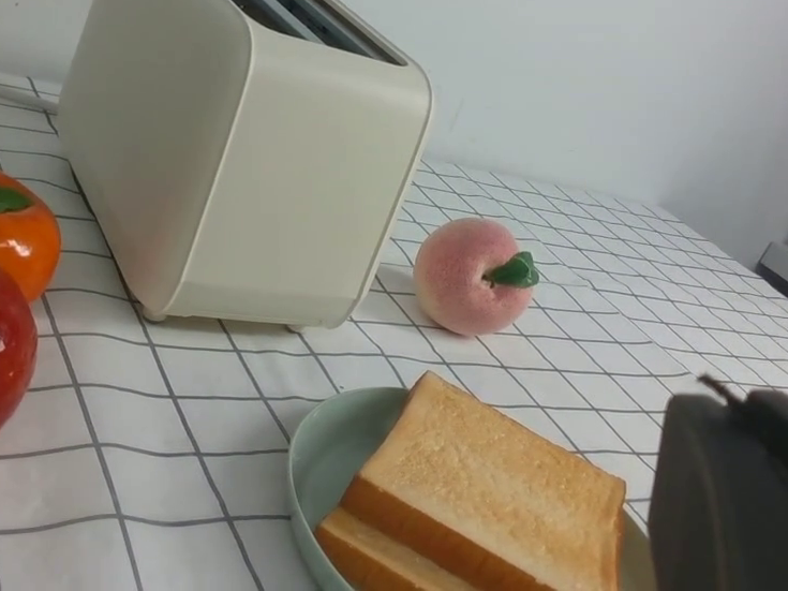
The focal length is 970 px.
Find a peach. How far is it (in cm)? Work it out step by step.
Position in the image: (477, 278)
Edges: (430, 234), (515, 319)
Size in pixels = sqrt((515 - 430)^2 + (319 - 234)^2) = 120 px
Actual size ≈ 7.5 cm
Distance = focal length * actual size / size in pixels = 970 * 7.5 / 120 = 60.6 cm
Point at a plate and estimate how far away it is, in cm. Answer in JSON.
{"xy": [343, 428], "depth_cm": 44.5}
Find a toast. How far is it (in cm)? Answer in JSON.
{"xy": [487, 501], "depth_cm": 39.5}
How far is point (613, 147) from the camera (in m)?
1.10
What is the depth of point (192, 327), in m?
0.49
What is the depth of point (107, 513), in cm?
35.2
